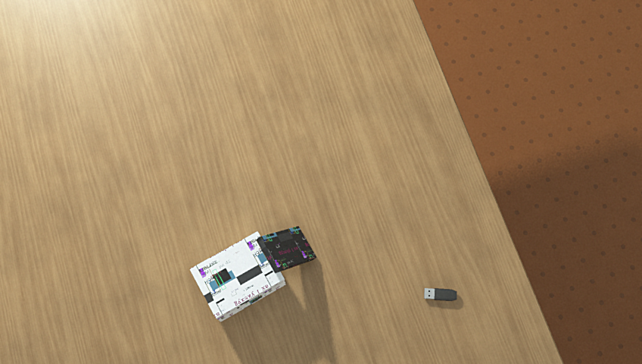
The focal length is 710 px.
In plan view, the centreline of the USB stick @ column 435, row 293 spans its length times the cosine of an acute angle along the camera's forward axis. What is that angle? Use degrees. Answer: 89
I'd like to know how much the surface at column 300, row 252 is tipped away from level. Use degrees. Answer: 48
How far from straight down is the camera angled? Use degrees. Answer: 16
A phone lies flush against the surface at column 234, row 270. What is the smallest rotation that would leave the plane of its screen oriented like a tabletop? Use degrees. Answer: 0
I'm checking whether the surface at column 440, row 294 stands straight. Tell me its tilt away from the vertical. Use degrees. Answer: 88
